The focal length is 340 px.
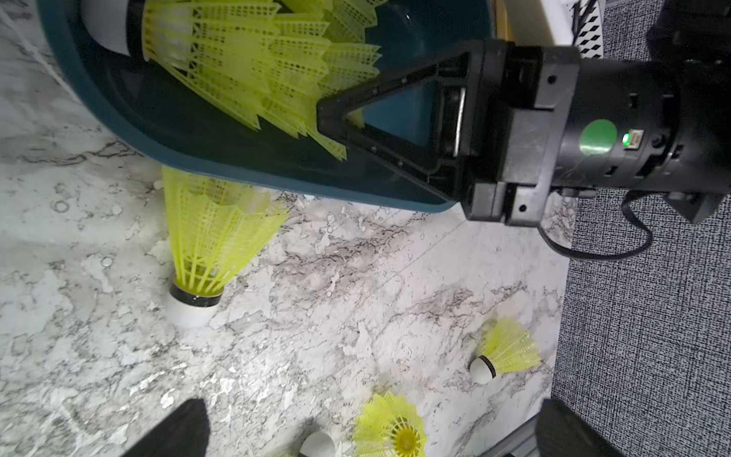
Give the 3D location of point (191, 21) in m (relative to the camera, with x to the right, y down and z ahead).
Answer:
(-0.076, -0.085, 0.148)

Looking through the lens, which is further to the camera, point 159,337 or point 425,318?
point 425,318

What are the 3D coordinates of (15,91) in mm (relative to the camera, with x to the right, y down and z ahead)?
(-147, -54, 142)

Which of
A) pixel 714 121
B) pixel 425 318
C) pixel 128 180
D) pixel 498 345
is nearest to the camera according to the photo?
pixel 714 121

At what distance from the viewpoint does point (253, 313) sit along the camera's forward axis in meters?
0.224

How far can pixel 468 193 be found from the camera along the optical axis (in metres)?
0.136

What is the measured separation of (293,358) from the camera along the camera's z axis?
249mm

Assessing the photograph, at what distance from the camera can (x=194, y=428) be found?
3.51 inches

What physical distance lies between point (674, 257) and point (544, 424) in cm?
63.9

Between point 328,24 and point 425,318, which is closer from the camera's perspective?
point 328,24

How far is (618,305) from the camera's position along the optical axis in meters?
0.596

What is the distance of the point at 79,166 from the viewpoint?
0.159 metres

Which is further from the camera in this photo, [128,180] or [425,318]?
[425,318]

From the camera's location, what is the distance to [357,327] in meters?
0.286

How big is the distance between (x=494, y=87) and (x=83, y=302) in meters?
0.209

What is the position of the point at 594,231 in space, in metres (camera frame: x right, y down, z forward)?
(0.416, 0.005, 0.621)

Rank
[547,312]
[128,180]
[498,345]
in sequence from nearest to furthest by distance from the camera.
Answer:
[128,180] → [498,345] → [547,312]

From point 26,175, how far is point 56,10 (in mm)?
82

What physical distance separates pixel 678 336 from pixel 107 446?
2.385 feet

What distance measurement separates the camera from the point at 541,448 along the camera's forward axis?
0.091 m

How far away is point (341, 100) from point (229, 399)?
7.40 inches

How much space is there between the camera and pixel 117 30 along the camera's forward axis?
0.470 ft

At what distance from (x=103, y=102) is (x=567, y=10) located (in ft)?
0.550
